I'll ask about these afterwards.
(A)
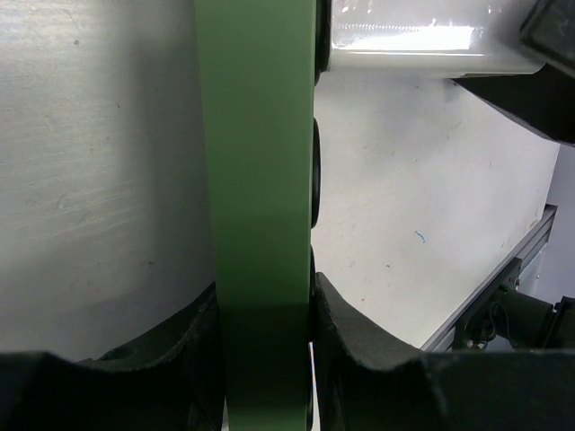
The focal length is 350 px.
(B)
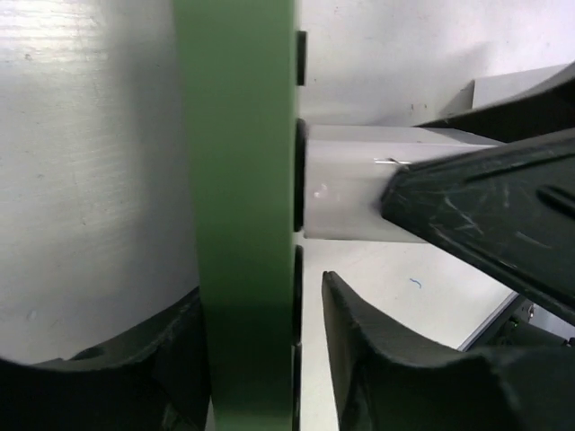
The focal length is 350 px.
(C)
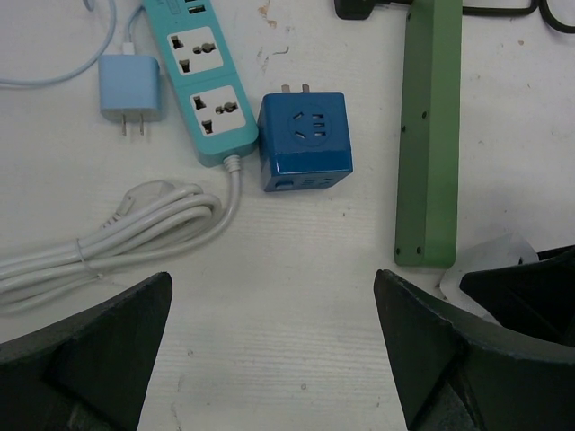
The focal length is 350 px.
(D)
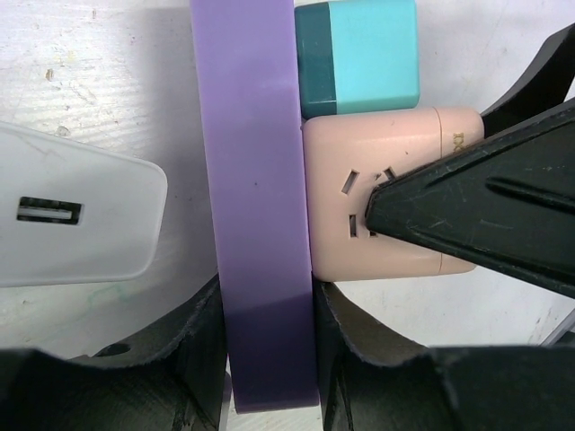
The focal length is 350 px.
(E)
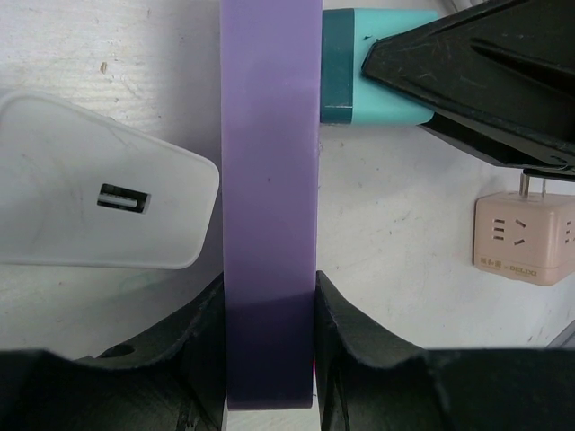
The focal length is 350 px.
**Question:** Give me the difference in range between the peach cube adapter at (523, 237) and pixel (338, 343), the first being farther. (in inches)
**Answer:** 6.8 inches.

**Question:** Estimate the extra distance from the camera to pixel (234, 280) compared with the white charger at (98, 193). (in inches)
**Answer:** 1.6 inches.

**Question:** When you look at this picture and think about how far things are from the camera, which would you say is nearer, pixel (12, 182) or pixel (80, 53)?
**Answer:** Pixel (12, 182).

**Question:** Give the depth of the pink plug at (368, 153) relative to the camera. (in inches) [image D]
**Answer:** 4.3 inches.

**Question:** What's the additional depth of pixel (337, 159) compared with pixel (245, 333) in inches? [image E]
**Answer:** 2.8 inches.

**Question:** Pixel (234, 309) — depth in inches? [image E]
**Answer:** 4.6 inches.

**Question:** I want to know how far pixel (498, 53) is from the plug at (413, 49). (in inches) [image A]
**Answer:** 1.0 inches.

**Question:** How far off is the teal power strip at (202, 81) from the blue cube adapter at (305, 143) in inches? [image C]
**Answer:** 3.7 inches.

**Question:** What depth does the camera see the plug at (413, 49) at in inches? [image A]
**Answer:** 3.6 inches.

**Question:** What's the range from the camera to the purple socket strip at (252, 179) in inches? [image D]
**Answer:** 4.4 inches.

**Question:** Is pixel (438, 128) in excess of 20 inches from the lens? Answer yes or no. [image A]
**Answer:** No.

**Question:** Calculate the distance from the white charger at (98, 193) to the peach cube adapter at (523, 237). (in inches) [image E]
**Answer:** 10.6 inches.

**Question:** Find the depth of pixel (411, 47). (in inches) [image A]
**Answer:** 3.5 inches.

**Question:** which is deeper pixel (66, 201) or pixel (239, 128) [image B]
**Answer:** Pixel (66, 201).

